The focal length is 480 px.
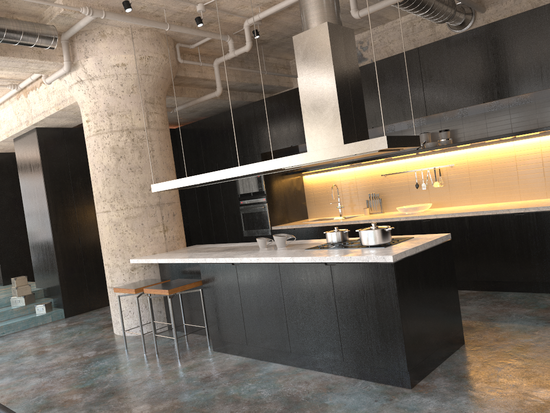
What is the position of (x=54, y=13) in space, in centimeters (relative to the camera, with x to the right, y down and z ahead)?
(-233, -204, 504)

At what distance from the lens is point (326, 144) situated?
12.9ft

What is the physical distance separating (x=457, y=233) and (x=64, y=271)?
5868mm

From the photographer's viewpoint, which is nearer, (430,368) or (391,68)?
(430,368)

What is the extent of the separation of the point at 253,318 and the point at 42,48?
3487 millimetres

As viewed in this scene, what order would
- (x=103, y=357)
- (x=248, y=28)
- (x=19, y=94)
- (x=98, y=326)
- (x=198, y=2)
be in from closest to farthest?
(x=103, y=357)
(x=198, y=2)
(x=248, y=28)
(x=98, y=326)
(x=19, y=94)

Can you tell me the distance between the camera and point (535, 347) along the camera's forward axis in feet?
12.4

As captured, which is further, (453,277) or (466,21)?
(466,21)

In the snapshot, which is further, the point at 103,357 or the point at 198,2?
the point at 198,2

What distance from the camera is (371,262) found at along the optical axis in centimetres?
341

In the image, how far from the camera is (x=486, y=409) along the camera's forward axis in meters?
2.92

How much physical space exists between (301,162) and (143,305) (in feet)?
9.89

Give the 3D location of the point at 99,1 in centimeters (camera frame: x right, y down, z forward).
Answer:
(-189, -220, 512)

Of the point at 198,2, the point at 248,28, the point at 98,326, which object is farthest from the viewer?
the point at 98,326

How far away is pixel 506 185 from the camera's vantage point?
6.28 meters

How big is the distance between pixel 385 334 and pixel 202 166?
6.12 meters

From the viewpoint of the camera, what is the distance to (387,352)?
3.41 metres

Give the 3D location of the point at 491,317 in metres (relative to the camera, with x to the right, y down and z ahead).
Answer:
(2.12, 1.08, 4.66)

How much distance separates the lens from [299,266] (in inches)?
153

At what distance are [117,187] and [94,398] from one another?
2608 mm

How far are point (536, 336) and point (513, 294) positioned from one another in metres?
1.45

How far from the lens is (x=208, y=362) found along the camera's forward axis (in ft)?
14.7

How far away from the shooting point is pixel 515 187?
6.21m
